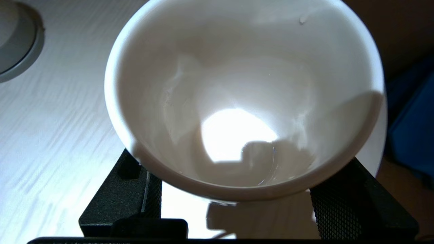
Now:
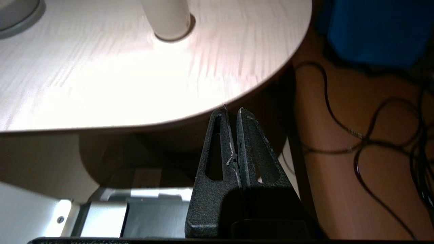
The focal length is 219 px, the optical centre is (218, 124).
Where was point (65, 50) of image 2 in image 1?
[47, 130]
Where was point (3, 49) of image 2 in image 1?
out of view
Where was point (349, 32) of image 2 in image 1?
[421, 135]
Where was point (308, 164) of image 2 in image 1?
out of view
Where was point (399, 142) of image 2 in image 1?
out of view
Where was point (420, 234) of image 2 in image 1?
out of view
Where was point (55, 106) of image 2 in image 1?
[11, 225]
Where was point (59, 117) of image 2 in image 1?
out of view
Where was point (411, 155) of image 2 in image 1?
out of view
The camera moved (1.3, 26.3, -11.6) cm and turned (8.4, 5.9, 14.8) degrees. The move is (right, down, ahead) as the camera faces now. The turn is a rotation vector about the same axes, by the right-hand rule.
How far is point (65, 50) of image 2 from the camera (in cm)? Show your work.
In image 1: (47, 130)
Lens distortion: small
Corrected for the turn = (47, 130) rotated by (-8.4, -5.9, -14.8) degrees = (14, 217)
Shift in y = 217 - 50 = 167 px
Pixels from centre = 217 - 124 = 93 px
Depth = (focal length * move down - pixels from centre * move ahead) / shift = (219 * 26.3 - 93 * (-11.6)) / 167 = (5759.7 - (-1078.8)) / 167 = 6838.5 / 167 = 40.9 cm
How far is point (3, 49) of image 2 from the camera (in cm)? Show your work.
In image 1: out of view, so can't triangulate
Depth by eye ~ 41.9 cm
